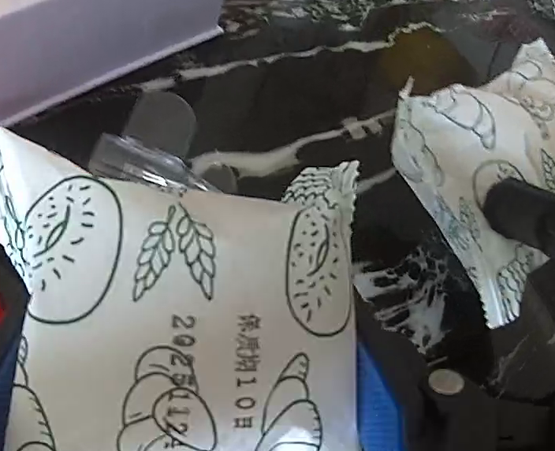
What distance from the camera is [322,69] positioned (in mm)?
253

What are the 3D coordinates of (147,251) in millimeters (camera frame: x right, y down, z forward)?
(-22, 5, 81)

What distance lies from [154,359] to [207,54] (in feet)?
0.63

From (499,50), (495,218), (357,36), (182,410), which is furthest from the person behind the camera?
(499,50)

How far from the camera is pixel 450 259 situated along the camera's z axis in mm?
222

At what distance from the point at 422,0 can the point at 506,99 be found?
21.7 centimetres

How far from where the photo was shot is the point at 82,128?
0.19 meters

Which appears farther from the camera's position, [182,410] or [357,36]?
[357,36]

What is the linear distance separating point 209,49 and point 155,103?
7.0 cm

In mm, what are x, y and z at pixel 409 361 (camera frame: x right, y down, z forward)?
(27, 27, 91)

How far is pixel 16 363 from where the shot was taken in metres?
0.07

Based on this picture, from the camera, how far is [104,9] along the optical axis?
0.559 ft

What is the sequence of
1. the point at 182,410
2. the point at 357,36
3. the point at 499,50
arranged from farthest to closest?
the point at 499,50 → the point at 357,36 → the point at 182,410

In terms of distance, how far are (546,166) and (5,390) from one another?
0.16 m

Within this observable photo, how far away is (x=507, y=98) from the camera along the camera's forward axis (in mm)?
147

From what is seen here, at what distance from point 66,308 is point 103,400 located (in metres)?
0.02

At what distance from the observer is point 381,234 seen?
0.710 feet

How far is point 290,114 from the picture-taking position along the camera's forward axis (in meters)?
0.23

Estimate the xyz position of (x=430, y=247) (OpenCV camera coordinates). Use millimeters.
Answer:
(73, 12, 221)

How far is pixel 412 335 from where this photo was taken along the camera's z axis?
19.9 centimetres

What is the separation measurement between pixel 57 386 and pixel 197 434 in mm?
25

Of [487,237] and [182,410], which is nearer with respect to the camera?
[182,410]

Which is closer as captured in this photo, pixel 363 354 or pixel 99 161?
pixel 363 354
